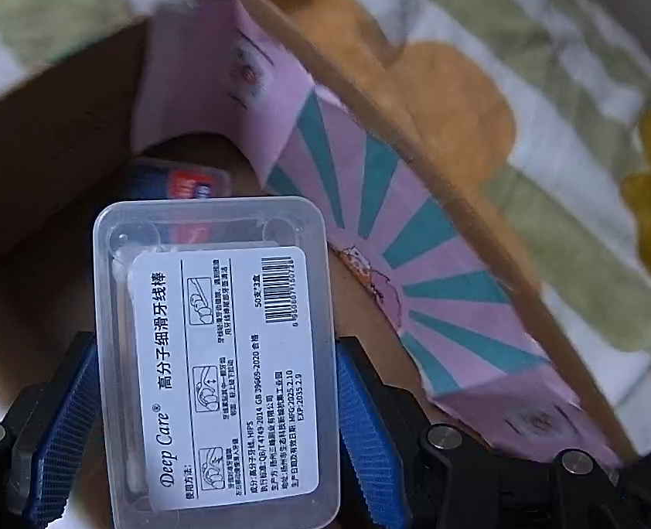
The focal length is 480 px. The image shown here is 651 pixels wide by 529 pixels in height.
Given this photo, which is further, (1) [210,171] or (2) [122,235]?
(1) [210,171]

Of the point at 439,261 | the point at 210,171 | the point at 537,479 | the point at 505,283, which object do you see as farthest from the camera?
the point at 210,171

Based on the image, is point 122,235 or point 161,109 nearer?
point 122,235

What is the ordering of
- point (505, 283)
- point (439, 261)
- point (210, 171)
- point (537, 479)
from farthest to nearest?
point (210, 171) > point (439, 261) > point (505, 283) > point (537, 479)

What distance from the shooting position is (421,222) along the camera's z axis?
20.0 cm

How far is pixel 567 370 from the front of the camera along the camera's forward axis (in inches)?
7.09

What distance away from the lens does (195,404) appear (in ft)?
0.331

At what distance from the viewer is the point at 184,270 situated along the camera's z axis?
10.2 cm

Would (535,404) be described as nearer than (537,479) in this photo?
No

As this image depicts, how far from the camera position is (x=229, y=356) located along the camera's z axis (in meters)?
0.104

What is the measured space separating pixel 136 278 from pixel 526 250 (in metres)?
0.279

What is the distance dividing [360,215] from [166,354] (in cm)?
14.3

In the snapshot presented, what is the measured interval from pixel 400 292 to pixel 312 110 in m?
0.098

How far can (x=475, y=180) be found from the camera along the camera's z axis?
0.317 meters

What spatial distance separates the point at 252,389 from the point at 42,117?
14.1 centimetres

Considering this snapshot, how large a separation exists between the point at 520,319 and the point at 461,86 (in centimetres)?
21.2

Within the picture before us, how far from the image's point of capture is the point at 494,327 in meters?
0.197

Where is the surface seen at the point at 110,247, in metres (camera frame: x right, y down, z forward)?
(-0.048, -0.003, 0.099)

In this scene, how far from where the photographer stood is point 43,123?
0.163 m

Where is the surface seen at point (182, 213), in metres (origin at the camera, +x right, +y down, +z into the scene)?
(-0.033, -0.012, 0.106)

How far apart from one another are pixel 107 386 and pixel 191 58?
0.163 meters

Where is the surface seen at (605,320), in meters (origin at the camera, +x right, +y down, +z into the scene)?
(0.211, 0.044, 0.309)

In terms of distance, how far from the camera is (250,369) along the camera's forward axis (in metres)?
0.106
